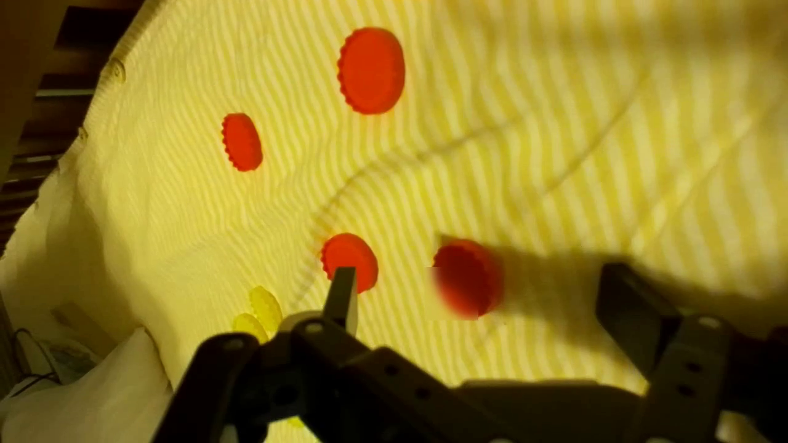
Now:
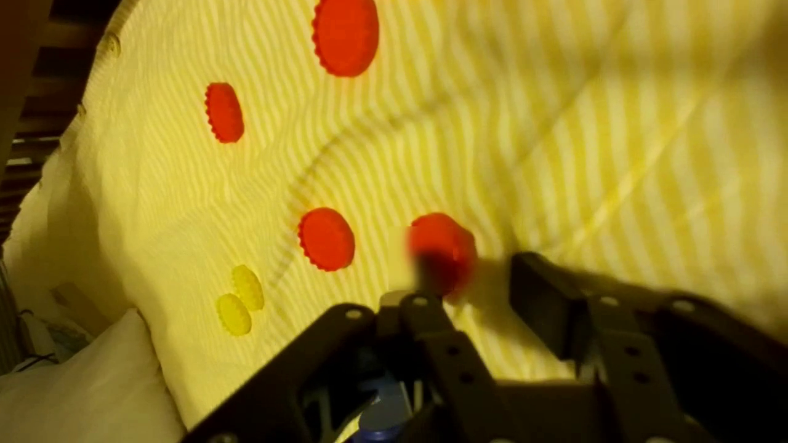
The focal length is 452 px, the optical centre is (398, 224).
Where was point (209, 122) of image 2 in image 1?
[226, 150]
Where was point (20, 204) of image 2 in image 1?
[15, 224]
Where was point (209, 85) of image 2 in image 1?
[226, 115]
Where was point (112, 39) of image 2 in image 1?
[116, 65]
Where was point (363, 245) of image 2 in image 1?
[387, 269]
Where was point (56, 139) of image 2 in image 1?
[55, 159]
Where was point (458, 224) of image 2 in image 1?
[487, 248]
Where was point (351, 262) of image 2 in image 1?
[374, 285]
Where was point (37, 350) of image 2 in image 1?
[33, 369]
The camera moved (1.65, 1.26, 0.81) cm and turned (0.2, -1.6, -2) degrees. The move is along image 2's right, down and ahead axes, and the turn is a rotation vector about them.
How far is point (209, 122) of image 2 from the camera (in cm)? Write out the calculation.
Same point in image 1: (226, 150)
Lens distortion: small
With the camera's turn undone = (226, 150) rotated by (-0.2, 1.6, 2) degrees = (243, 147)
Shift in x = 243 - 209 = 34 px
Pixels from centre = 243 - 398 = -155 px
Depth = (focal length * move right - pixels from centre * move ahead) / shift = (452 * 1.65 - (-155) * 0.81) / 34 = (745.8 - (-125.55)) / 34 = 871.35 / 34 = 25.6 cm
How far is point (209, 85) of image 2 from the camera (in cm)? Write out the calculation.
Same point in image 1: (226, 115)
Lens distortion: small
With the camera's turn undone = (226, 115) rotated by (-0.2, 1.6, 2) degrees = (244, 112)
Shift in x = 244 - 209 = 35 px
Pixels from centre = 244 - 398 = -154 px
Depth = (focal length * move right - pixels from centre * move ahead) / shift = (452 * 1.65 - (-154) * 0.81) / 35 = (745.8 - (-124.74)) / 35 = 870.54 / 35 = 24.9 cm
